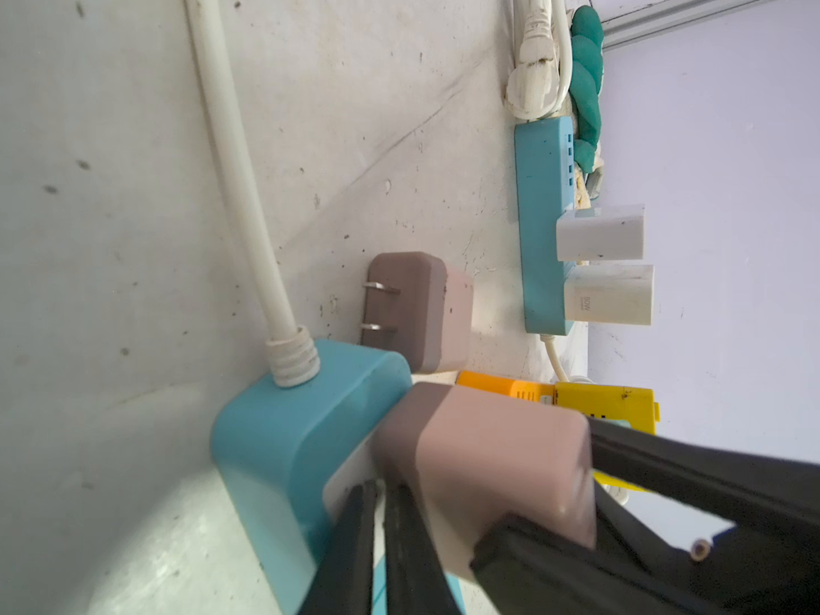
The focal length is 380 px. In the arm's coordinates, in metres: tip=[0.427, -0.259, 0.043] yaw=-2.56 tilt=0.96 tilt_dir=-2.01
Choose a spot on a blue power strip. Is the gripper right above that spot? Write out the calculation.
Blue power strip: at (295, 428)
Going straight down, the gripper lands at: (381, 506)
Gap right in the picture: about -0.019 m
Gap up in the picture: about 0.022 m
Picture right, in the arm's axes = (cos(yaw), sin(yaw)) = (cos(-2.56), sin(-2.56)) = (-0.836, -0.549)
Picture up, in the arm's axes = (-sin(yaw), cos(yaw)) = (0.549, -0.836)
Move = gap right * picture right + gap up * picture up = -0.019 * (-0.836, -0.549) + 0.022 * (0.549, -0.836) = (0.028, -0.008) m
Goal = tip + move = (0.427, -0.259) + (0.028, -0.008) = (0.455, -0.267) m
Distance to move = sqrt(0.028^2 + (-0.008)^2) = 0.029 m
Lined up (within 0.02 m)? 0.029 >= 0.02, so no
